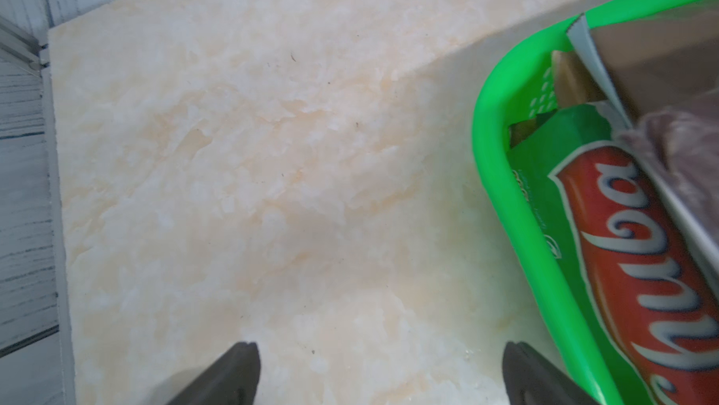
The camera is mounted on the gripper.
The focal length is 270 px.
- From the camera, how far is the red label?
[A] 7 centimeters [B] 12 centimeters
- [B]
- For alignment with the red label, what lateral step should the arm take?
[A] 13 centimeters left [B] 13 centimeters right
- [B]
